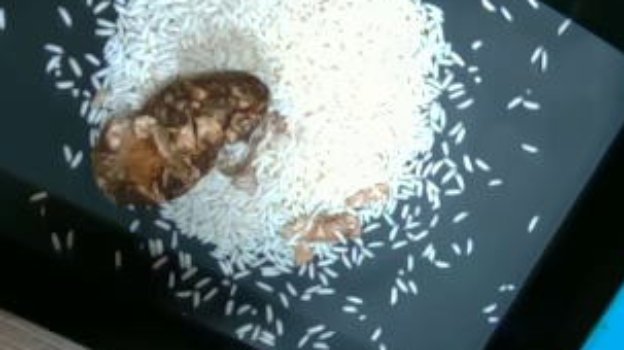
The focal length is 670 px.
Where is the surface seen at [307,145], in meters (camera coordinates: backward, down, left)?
(-0.244, -0.010, 0.002)

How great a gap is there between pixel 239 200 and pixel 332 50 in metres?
0.06

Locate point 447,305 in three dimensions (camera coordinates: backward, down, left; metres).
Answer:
(-0.262, 0.052, -0.054)

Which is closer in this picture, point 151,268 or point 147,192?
point 147,192

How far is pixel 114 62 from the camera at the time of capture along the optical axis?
24.0 centimetres

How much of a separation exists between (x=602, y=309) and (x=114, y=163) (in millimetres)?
174

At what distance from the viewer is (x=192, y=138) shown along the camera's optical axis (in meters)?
0.22

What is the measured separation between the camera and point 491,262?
0.26 m

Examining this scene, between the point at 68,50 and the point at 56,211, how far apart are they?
58 mm

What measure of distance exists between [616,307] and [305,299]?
127mm

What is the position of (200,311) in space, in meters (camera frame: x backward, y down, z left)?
(-0.256, 0.053, 0.043)

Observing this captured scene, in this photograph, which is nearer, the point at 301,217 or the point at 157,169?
the point at 157,169

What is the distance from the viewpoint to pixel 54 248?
249mm

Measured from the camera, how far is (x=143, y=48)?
0.783ft

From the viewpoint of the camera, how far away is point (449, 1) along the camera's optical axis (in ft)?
0.80

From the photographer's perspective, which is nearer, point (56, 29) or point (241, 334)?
point (56, 29)

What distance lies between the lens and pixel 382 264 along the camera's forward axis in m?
0.26

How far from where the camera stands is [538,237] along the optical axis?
0.26 metres

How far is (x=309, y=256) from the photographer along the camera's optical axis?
0.835ft

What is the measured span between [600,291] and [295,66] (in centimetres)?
13.3

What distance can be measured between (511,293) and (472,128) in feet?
0.22
